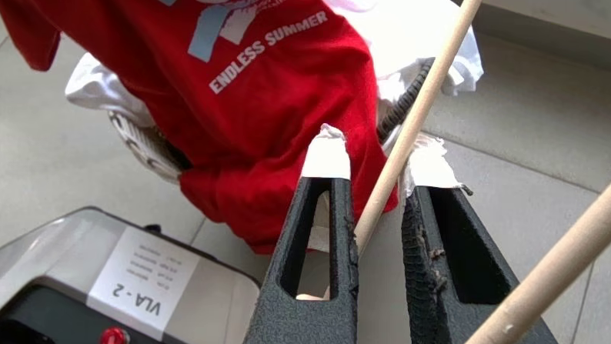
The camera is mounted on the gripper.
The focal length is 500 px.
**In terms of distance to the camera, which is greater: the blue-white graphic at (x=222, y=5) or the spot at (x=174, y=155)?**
spot at (x=174, y=155)

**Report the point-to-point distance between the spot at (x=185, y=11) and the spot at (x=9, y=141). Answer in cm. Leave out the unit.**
72.4

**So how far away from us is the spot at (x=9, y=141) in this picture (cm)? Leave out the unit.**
96.3

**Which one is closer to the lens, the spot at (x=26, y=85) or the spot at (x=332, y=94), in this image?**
spot at (x=332, y=94)

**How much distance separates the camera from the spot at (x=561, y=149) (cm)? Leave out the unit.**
79.7

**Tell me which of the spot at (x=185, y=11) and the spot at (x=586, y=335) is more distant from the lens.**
spot at (x=586, y=335)

